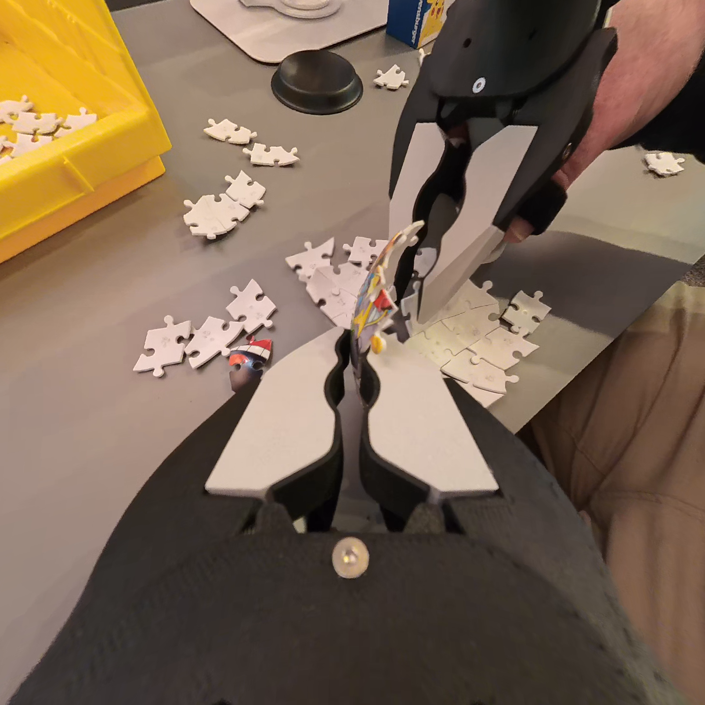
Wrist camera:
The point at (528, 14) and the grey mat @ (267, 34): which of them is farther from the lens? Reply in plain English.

the grey mat @ (267, 34)

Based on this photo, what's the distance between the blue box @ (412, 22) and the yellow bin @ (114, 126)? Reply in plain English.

Approximately 0.332 metres.

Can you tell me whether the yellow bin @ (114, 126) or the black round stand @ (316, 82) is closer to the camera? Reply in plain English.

The yellow bin is closer.

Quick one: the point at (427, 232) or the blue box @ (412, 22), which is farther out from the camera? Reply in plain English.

The blue box @ (412, 22), I'd say.

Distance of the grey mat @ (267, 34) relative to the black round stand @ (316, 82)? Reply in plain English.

Roughly 0.114 metres.

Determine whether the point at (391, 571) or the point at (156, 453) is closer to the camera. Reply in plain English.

The point at (391, 571), I think.

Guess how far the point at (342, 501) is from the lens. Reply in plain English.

Around 0.162 metres.

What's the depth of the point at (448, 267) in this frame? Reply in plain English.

Depth: 0.156 metres.

